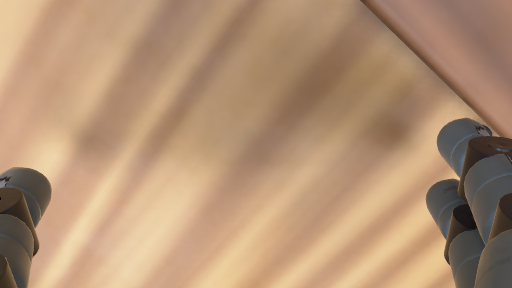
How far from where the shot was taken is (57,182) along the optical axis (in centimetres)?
17.8

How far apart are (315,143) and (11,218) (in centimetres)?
12.3

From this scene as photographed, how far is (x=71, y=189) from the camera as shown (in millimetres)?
180

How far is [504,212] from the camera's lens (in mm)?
70

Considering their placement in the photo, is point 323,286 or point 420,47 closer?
point 420,47

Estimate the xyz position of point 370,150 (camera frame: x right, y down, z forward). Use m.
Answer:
(0.056, 0.003, 0.177)

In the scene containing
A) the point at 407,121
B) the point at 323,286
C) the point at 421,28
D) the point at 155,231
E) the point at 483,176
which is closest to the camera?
the point at 483,176

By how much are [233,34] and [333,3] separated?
43 mm

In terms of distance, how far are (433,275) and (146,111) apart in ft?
0.604

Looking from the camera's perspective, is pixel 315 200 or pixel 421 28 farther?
pixel 315 200

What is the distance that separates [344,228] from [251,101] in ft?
0.286

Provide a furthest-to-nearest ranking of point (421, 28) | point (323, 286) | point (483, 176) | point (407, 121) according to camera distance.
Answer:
point (323, 286) > point (407, 121) > point (421, 28) > point (483, 176)

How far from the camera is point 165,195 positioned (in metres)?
0.184

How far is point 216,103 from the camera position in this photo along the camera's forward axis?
0.541 feet

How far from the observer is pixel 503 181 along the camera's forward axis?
8.2cm

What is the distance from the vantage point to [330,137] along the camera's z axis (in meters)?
0.174

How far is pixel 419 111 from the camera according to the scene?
170 mm

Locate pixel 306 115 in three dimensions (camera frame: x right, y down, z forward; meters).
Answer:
(0.023, -0.013, 0.169)

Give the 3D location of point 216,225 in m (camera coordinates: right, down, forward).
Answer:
(-0.021, 0.043, 0.192)

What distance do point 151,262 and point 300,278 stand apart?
8.4cm

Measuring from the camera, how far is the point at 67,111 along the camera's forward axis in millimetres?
164

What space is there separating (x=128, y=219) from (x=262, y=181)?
0.072m

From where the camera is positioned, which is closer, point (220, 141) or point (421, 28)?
point (421, 28)
